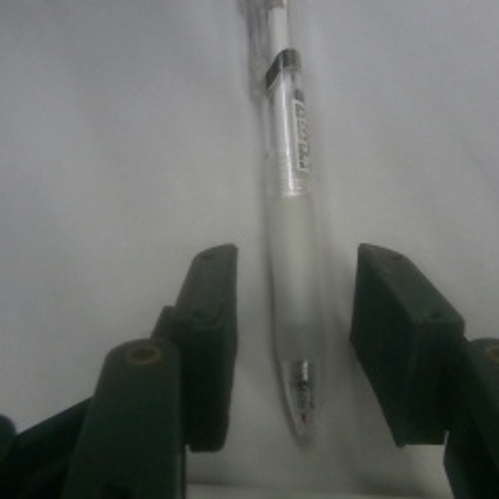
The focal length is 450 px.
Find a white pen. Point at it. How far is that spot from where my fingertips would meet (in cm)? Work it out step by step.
Where the fingertips would meet: pixel (290, 275), depth ≈ 11.2 cm
White pen: pixel (275, 63), depth ≈ 12.3 cm
Forward = object depth - fingertip depth = 12.3 - 11.2 = 1.1 cm
Right of the fingertips ≈ -0.3 cm
Down from the fingertips ≈ -5.7 cm
Distance = √(forward² + right² + down²) = √(1.1² + (-0.3)² + (-5.7)²) = 5.8 cm
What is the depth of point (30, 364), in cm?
11.3
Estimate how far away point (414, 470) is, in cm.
10.1
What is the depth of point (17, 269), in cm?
12.0
